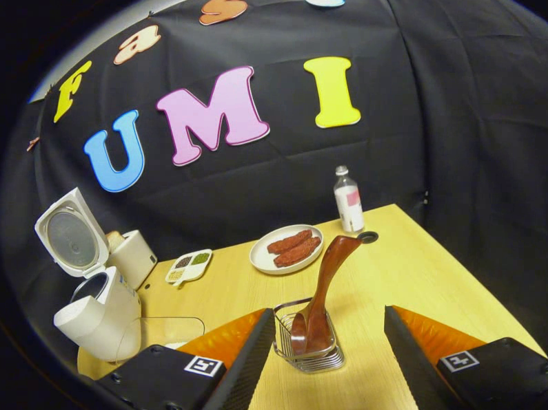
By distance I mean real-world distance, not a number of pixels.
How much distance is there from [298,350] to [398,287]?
0.733 ft

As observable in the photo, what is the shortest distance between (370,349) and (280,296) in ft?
0.73

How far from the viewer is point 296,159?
709mm

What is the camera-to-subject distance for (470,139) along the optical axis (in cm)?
45.9

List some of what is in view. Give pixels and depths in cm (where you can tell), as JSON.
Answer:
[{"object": "light yellow wooden table", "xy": [436, 284], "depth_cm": 27.8}, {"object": "wire chopstick holder", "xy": [306, 349]}, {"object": "wooden spoon", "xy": [325, 284], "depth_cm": 24.3}]

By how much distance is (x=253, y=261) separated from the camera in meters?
0.55

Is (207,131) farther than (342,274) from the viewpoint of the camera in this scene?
Yes

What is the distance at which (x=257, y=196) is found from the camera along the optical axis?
2.484 ft

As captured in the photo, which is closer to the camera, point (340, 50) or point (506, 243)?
point (506, 243)

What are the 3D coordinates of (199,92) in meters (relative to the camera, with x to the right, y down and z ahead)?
(-0.277, -0.426, 0.632)

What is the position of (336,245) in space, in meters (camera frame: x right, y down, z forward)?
(0.070, 0.053, 0.243)

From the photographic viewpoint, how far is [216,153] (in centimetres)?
70.8

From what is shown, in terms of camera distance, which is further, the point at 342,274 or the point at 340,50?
the point at 340,50

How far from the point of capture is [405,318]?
3.84 inches

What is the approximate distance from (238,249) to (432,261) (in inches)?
21.29

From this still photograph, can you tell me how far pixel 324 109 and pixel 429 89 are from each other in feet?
1.32

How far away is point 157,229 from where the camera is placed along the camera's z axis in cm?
80.9

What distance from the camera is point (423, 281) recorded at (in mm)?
300
